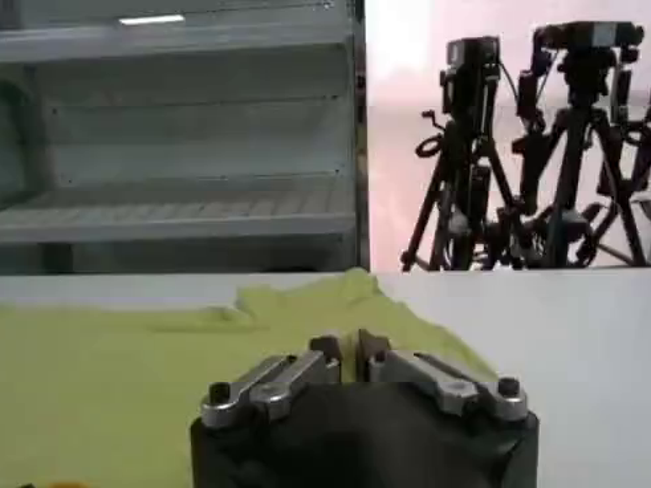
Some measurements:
camera to the spot at (x=647, y=51) distance pls
Give it in centimetres.
119.3 cm
I want to know how far the spot at (x=340, y=240) is from the spot at (x=647, y=51). Give it in centimetres.
100.9 cm
Tell me the distance from the viewpoint to the spot at (x=450, y=106). Give it in centimetres.
97.9 cm
depth of the spot at (x=340, y=240)
Give it in centimetres.
127.9 cm
Would you say the spot at (x=540, y=23) is behind the spot at (x=105, y=370), depth-wise, from the camera's view?
Yep
